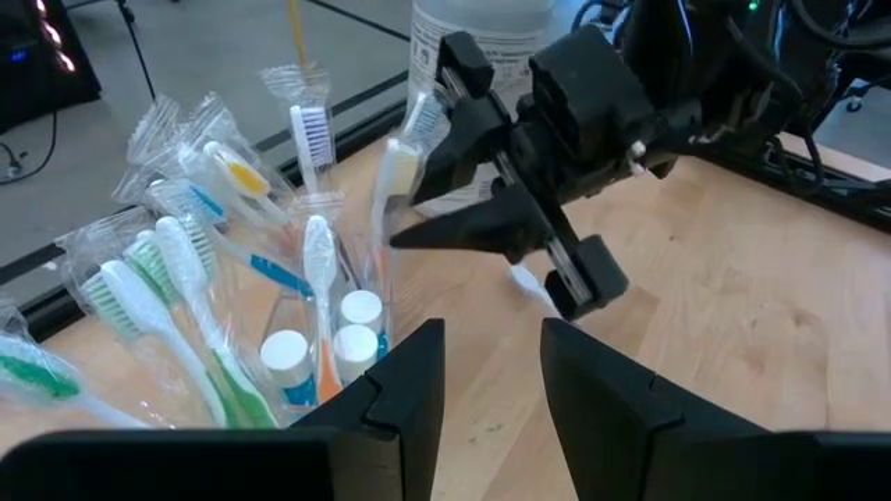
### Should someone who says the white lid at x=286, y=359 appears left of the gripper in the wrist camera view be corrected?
no

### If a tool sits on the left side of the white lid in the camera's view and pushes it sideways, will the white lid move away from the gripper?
no

